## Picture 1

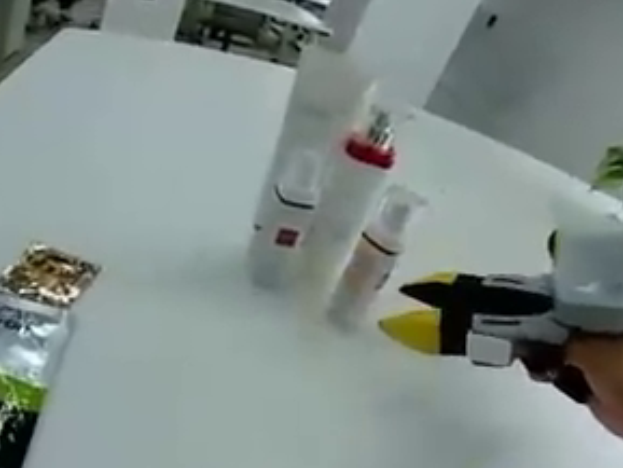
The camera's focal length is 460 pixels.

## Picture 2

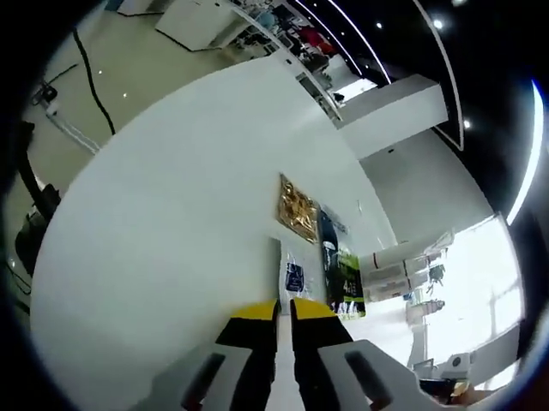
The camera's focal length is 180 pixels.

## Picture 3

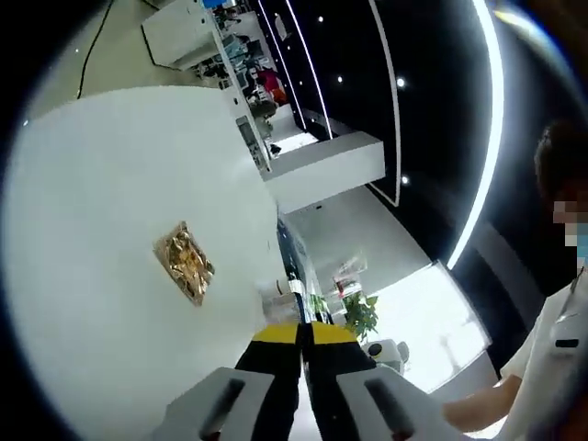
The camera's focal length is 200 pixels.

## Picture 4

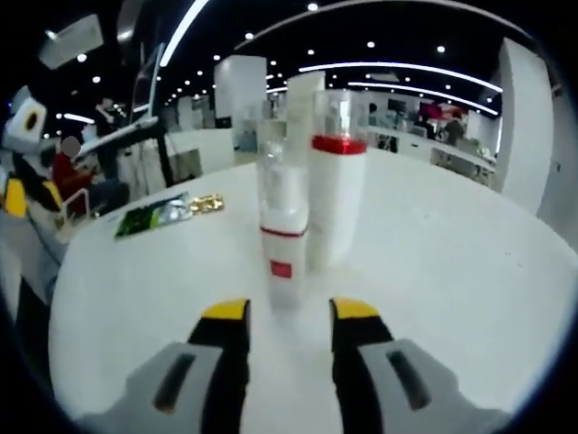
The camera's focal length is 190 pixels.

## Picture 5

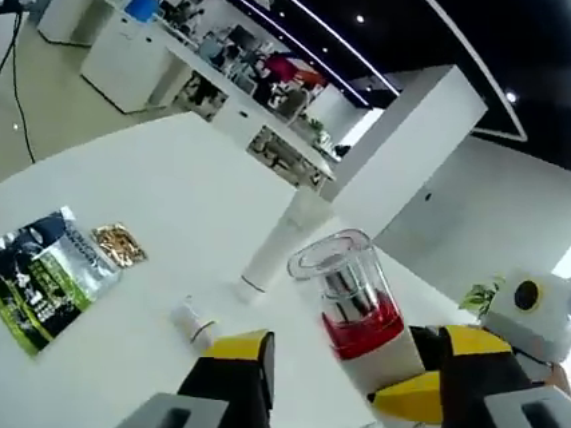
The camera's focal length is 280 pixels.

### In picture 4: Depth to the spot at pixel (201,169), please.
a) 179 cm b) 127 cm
a

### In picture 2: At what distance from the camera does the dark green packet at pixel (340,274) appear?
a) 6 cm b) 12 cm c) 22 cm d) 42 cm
c

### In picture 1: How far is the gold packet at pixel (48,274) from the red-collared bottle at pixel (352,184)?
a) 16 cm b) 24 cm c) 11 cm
b

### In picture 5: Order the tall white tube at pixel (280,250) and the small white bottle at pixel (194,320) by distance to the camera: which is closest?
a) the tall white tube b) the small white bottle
b

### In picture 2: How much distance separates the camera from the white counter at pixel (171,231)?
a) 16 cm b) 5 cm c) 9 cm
c

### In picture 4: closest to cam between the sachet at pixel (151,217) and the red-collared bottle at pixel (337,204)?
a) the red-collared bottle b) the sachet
a

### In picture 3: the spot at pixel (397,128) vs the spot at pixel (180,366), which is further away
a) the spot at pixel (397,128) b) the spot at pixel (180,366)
a

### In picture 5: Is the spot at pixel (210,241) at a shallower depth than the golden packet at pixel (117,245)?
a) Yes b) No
b

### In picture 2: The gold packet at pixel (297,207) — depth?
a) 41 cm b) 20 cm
b

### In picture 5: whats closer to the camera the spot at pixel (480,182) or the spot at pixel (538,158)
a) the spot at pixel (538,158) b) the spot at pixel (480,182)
a

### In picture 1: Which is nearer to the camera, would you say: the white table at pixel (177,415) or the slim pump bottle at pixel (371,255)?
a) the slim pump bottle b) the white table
b

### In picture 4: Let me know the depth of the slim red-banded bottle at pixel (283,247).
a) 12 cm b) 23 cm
a

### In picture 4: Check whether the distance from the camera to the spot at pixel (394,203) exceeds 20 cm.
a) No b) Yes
b

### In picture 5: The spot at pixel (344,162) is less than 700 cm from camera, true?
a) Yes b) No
a

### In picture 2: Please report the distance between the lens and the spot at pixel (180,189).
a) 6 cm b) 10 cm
b

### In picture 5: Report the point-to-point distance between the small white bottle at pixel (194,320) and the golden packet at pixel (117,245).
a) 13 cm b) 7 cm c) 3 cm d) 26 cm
a

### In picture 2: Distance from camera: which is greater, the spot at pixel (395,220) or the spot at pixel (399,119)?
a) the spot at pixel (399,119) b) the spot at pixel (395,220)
b

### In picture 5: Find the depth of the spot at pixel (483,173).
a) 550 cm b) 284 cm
b

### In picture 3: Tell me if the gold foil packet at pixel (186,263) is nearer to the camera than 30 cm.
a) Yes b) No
a

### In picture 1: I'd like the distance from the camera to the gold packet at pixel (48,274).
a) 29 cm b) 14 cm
a

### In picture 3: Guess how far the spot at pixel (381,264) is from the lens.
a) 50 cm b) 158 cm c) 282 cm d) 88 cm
c

